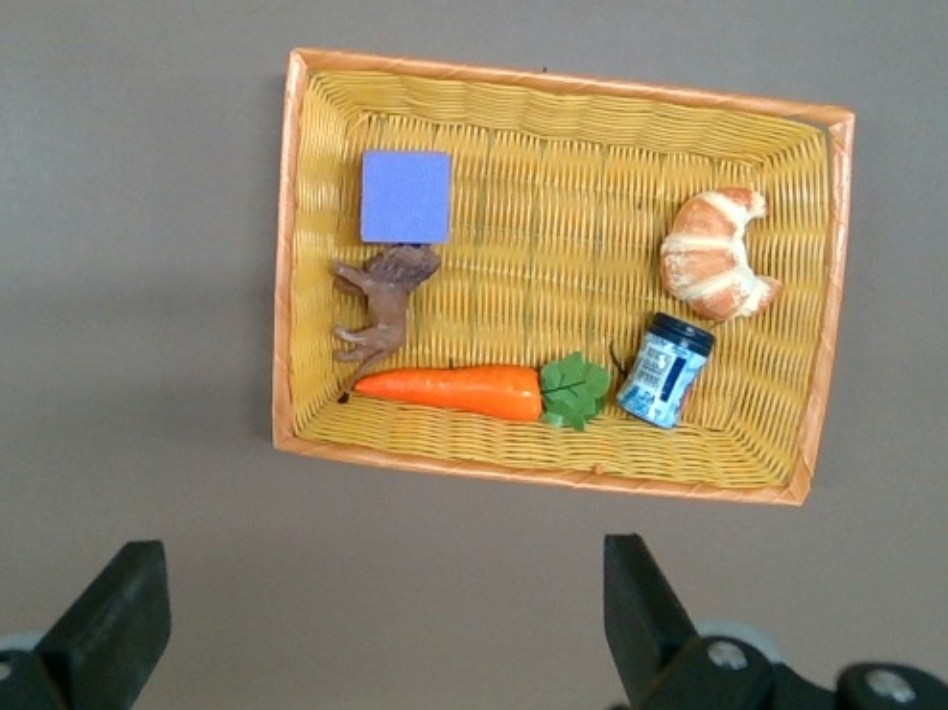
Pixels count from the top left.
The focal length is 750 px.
The yellow basket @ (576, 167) — how far ahead of the fingertips along the approach axis? Round it.
42 cm

Need the left-right offset of the yellow basket wrt the fingertips. Round it.
12 cm to the right

